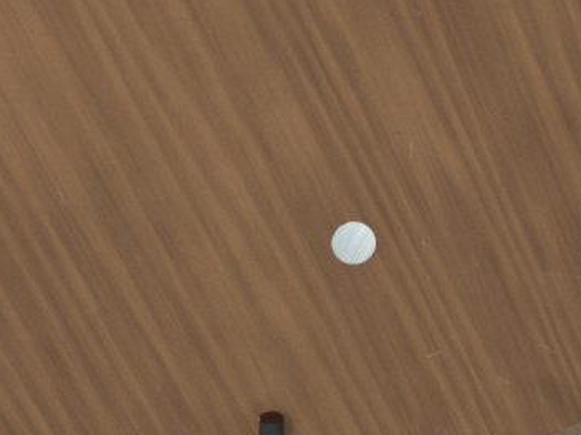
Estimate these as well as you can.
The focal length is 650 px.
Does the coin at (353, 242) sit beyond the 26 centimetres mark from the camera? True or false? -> True.
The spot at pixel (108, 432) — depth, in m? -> Approximately 0.40 metres.
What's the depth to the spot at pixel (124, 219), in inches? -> Approximately 14 inches.
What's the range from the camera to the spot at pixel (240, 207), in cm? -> Approximately 36 centimetres.
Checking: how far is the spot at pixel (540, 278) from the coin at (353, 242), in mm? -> Approximately 109 millimetres.
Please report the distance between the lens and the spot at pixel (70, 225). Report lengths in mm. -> Approximately 365 millimetres.
